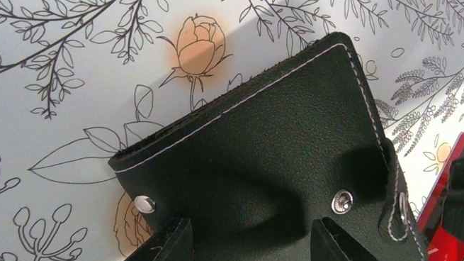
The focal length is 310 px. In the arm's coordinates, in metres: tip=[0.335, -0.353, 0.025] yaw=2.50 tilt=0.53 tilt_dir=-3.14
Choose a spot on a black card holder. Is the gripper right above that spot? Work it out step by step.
Black card holder: at (244, 169)
Where the gripper would land: (248, 228)
Gap right in the image ≈ -0.001 m
Gap up in the image ≈ 0.020 m
Image right, in the arm's axes = (cos(yaw), sin(yaw)) = (cos(2.50), sin(2.50)) = (-0.801, 0.598)
Image up, in the arm's axes = (-sin(yaw), cos(yaw)) = (-0.598, -0.801)
Move = gap right × image right + gap up × image up = -0.001 × (-0.801, 0.598) + 0.020 × (-0.598, -0.801) = (-0.011, -0.017) m
Target = tip + move = (0.335, -0.353) + (-0.011, -0.017) = (0.324, -0.370) m
Distance to move = √((-0.011)² + (-0.017)²) = 0.02025 m
Lined up (within 0.02 m)? 0.02025 ≥ 0.02, so no
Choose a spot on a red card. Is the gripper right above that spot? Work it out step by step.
Red card: at (447, 251)
Where the gripper would land: (248, 228)
Gap right in the image ≈ 0.126 m
Gap up in the image ≈ -0.047 m
Image right, in the arm's axes = (cos(yaw), sin(yaw)) = (cos(2.50), sin(2.50)) = (-0.801, 0.598)
Image up, in the arm's axes = (-sin(yaw), cos(yaw)) = (-0.598, -0.801)
Move = gap right × image right + gap up × image up = 0.126 × (-0.801, 0.598) + (-0.047) × (-0.598, -0.801) = (-0.073, 0.113) m
Target = tip + move = (0.335, -0.353) + (-0.073, 0.113) = (0.262, -0.240) m
Distance to move = √((-0.073)² + 0.113²) = 0.135 m
Lined up (within 0.02 m)? 0.135 ≥ 0.02, so no
